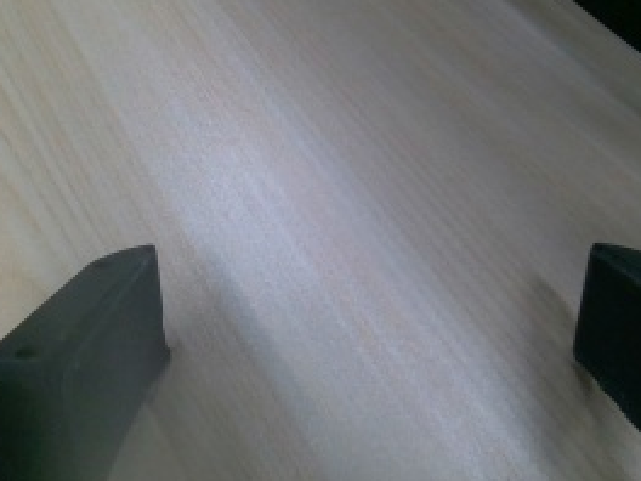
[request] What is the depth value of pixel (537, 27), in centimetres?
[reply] Somewhere near 14.5 centimetres.
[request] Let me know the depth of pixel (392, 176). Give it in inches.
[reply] 4.8 inches or so.
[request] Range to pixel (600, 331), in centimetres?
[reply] Maybe 8.2 centimetres.
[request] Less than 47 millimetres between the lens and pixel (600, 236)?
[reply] No.
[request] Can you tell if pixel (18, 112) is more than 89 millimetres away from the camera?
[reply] Yes.
